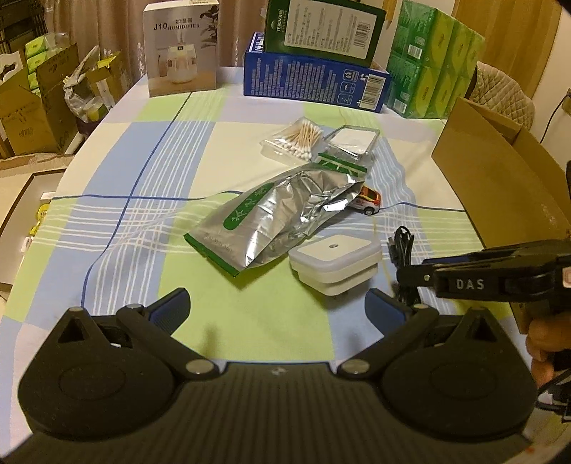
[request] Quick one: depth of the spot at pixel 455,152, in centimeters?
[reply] about 34.7 cm
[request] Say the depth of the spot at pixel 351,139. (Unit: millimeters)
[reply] about 343 mm
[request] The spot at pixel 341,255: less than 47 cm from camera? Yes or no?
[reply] yes
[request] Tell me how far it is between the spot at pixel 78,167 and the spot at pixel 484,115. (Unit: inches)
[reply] about 25.9 in
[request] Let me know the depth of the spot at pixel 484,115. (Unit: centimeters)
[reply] about 33.2 cm
